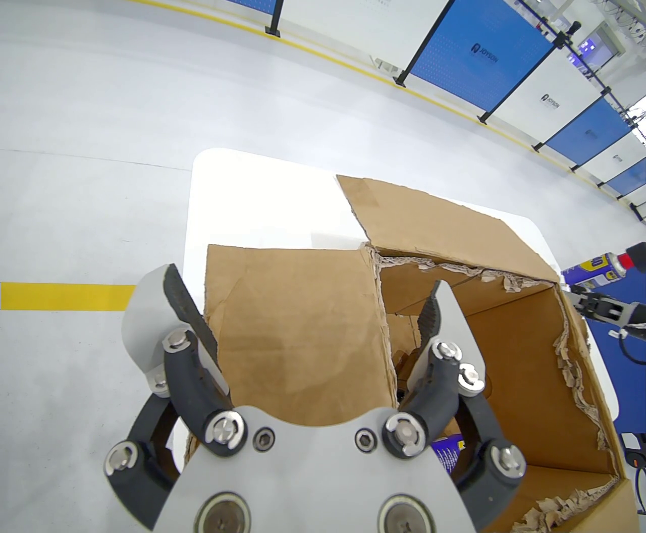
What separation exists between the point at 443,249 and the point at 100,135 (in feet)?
5.02

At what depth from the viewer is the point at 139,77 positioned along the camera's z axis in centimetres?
128.5

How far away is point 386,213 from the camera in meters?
0.22

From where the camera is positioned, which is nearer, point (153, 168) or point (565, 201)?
point (153, 168)

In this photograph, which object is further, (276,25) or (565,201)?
(565,201)

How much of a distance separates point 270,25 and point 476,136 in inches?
95.93

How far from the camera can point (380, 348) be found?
149 millimetres

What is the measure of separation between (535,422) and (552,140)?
4.97 meters

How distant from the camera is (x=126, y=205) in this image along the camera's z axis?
0.97 meters

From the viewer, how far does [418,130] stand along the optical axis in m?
2.19

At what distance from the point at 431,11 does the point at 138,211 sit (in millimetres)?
2929

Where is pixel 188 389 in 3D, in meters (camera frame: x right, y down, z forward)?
(-0.038, 0.036, 0.071)

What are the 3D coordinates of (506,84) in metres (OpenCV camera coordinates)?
(2.276, -2.207, 2.624)

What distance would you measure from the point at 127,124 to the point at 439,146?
242.0 cm

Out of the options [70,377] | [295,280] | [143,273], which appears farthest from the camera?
[143,273]

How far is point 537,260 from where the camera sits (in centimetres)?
30.4

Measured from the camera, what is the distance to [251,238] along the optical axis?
13.26 inches

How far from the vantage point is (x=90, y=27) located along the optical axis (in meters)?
1.31

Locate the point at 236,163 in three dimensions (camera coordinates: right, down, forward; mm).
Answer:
(-122, -172, 381)

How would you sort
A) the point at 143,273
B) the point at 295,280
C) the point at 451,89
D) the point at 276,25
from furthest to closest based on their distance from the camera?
the point at 451,89 → the point at 276,25 → the point at 143,273 → the point at 295,280

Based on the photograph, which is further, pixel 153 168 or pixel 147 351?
pixel 153 168

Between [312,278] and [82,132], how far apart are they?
4.998ft

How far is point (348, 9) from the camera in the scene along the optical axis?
1.94 m
